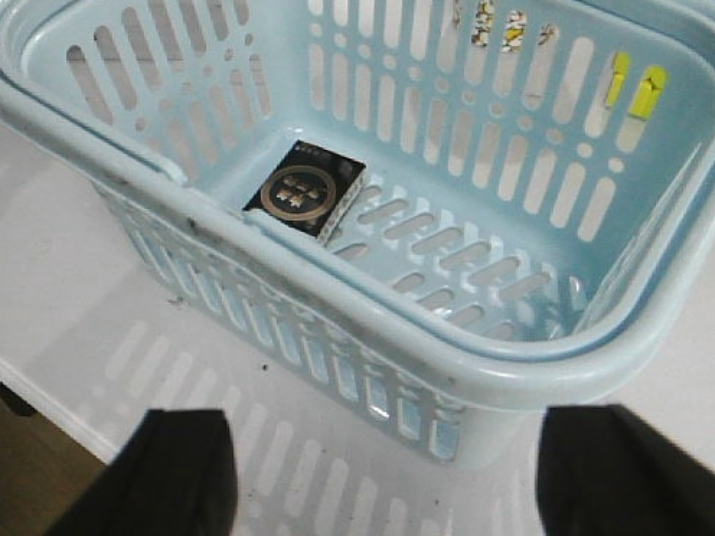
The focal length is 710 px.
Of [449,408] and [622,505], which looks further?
[449,408]

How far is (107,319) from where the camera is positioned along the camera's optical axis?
447 mm

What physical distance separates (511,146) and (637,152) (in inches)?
3.02

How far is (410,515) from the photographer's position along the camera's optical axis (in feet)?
1.23

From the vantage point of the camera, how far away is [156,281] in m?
0.46

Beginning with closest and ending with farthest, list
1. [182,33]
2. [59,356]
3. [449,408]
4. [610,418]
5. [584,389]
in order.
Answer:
1. [610,418]
2. [584,389]
3. [449,408]
4. [182,33]
5. [59,356]

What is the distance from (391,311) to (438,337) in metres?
0.02

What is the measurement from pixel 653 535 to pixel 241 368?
14.14 inches

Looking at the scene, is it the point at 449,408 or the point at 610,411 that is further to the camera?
the point at 449,408

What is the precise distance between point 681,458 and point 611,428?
0.01 meters

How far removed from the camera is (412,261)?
459 mm

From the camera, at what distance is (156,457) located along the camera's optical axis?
99mm

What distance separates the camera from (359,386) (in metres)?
0.36

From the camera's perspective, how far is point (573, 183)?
0.43m

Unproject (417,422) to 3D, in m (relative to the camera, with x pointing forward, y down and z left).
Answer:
(0.350, 0.077, -0.030)

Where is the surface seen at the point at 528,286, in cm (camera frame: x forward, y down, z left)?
(44.8, 1.1, -10.8)

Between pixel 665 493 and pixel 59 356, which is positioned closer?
pixel 665 493

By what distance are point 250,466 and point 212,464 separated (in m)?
0.31

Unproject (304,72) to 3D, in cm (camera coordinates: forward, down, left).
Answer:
(49.1, -13.5, 3.6)

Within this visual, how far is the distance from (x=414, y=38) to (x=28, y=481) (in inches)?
42.58

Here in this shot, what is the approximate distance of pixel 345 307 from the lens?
0.23m

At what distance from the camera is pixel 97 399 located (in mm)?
416

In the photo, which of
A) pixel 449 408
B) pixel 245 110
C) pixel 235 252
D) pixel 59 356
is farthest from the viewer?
pixel 245 110
